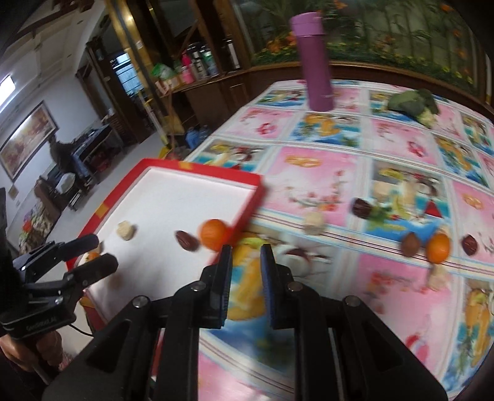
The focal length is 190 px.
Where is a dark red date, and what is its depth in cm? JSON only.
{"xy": [186, 241], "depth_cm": 19.6}
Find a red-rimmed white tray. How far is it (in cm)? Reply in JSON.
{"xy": [201, 171], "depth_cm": 27.5}
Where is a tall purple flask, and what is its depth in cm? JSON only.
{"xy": [315, 62], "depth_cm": 27.7}
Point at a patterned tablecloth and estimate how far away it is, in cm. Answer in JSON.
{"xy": [309, 173], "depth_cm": 24.3}
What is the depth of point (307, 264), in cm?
16.5
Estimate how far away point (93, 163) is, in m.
2.770
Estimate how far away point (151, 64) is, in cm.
137.8
